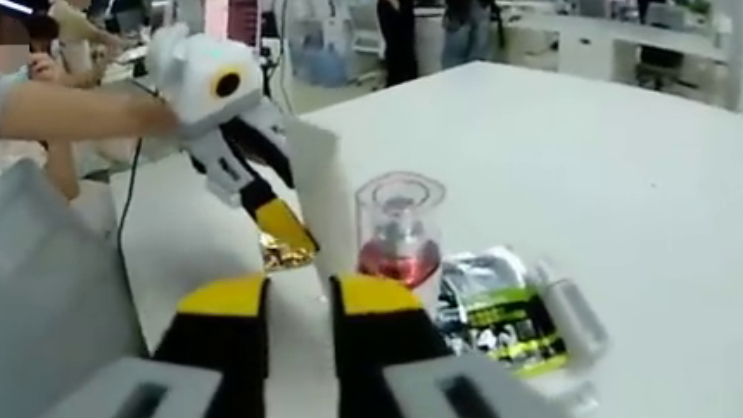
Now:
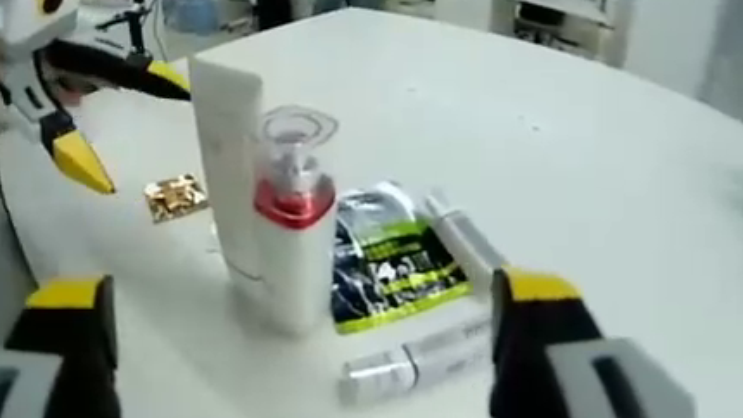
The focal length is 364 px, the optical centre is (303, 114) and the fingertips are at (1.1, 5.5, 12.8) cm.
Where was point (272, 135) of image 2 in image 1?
[380, 201]
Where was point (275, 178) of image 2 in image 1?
[381, 243]
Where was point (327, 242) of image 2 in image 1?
[430, 306]
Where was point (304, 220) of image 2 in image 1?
[407, 284]
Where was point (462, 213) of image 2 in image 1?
[570, 281]
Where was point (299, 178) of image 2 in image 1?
[405, 244]
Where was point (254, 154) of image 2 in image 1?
[362, 218]
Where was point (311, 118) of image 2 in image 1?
[420, 184]
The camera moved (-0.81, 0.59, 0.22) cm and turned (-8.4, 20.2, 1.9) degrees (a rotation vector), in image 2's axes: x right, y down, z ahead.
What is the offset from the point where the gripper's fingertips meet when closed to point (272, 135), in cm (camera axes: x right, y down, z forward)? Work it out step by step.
In image 1: (380, 201)
Lens distortion: too large to triangulate
Depth ≈ 17.3 cm
Right of the camera = (x − centre x) × depth / focal length = (272 − 303) × 17.3 / 364 = -1.5 cm
Down from the camera = (y − centre y) × depth / focal length = (135 − 114) × 17.3 / 364 = 1.0 cm
Offset = (right, down, depth) − fingertips = (-1.5, 1.0, 17.3) − (1.1, 5.5, 12.8) = (-2.6, -4.5, 4.5) cm
Between the fingers? no
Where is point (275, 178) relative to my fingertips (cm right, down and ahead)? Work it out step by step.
In image 1: (381, 243)
Lens distortion: too large to triangulate
Depth ≈ 17.9 cm
Right of the camera = (x − centre x) × depth / focal length = (275 − 303) × 17.9 / 364 = -1.4 cm
Down from the camera = (y − centre y) × depth / focal length = (178 − 114) × 17.9 / 364 = 3.1 cm
Offset = (right, down, depth) − fingertips = (-1.4, 3.1, 17.9) − (1.1, 5.5, 12.8) = (-2.5, -2.4, 5.1) cm
Between the fingers? no
